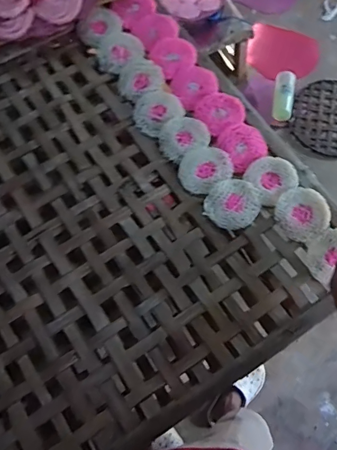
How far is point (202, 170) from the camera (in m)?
0.626
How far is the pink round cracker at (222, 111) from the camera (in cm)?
66.3
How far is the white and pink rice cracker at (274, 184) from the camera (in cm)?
62.0
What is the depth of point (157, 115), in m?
0.662
